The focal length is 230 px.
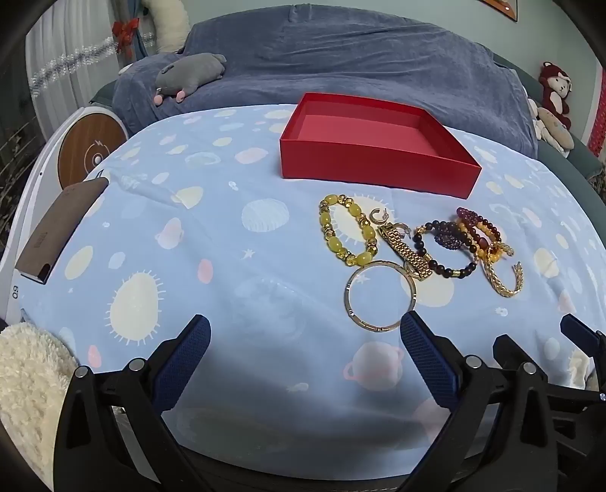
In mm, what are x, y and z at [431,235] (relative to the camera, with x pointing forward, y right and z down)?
(207, 128, -10)

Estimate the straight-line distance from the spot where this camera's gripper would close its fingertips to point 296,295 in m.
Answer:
0.04

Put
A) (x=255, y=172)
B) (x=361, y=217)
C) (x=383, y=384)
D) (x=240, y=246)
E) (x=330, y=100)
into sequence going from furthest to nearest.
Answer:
(x=330, y=100) > (x=255, y=172) > (x=361, y=217) > (x=240, y=246) > (x=383, y=384)

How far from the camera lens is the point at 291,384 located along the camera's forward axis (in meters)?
0.13

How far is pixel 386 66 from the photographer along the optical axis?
0.91 m

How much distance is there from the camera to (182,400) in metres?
0.11

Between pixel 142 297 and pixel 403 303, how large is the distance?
0.21 metres

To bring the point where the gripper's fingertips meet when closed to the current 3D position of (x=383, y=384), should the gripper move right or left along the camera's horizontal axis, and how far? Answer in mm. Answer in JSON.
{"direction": "right", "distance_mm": 51}

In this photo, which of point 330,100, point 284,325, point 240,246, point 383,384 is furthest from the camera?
point 330,100

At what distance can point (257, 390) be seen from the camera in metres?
0.12

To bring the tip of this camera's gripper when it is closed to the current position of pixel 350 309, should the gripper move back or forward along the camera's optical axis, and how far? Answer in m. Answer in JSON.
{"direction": "forward", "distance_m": 0.030}

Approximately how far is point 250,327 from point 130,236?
0.18 m

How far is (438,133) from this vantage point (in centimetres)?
31.5

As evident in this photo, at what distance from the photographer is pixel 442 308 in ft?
0.52

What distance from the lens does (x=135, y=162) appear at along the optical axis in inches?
13.00

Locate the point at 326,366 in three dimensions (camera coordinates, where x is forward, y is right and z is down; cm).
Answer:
(13.4, 1.5, 7.6)

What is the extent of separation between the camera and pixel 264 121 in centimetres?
40.2

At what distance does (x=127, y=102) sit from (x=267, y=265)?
1.26m

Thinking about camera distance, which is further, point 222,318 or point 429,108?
point 429,108

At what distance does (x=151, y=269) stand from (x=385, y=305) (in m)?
0.20

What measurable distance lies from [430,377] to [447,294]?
0.381ft

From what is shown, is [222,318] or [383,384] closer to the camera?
[383,384]

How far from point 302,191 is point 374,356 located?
0.586 ft

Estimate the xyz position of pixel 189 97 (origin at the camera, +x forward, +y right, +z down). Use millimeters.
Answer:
(822, -529, -688)

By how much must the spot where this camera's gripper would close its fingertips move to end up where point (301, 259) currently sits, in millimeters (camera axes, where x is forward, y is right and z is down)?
(59, -1, -24)

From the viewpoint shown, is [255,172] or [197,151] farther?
[197,151]

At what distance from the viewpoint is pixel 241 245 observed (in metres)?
0.20
